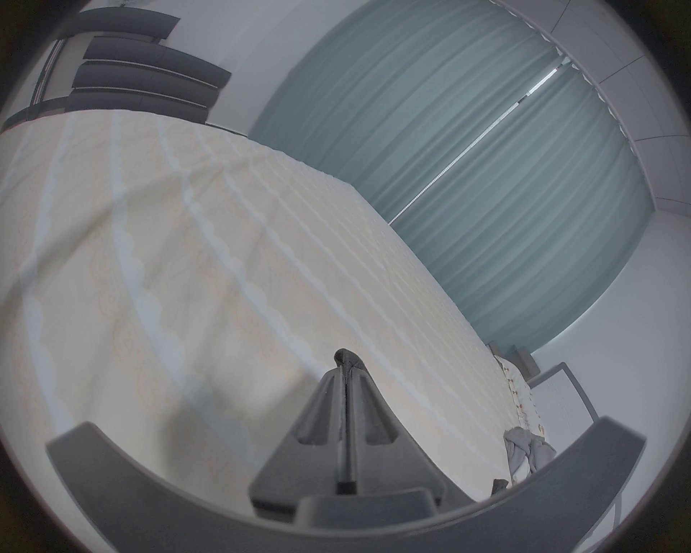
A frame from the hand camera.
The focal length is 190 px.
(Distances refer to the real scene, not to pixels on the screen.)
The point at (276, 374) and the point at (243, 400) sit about 0.03m from each other.
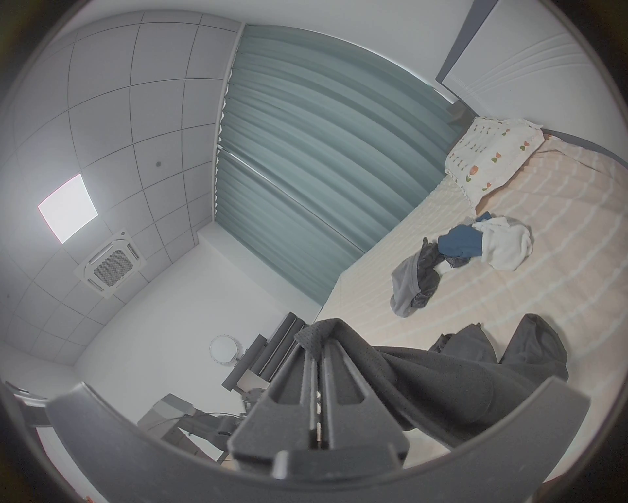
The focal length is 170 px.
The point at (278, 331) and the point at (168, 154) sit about 3.04m from each other.
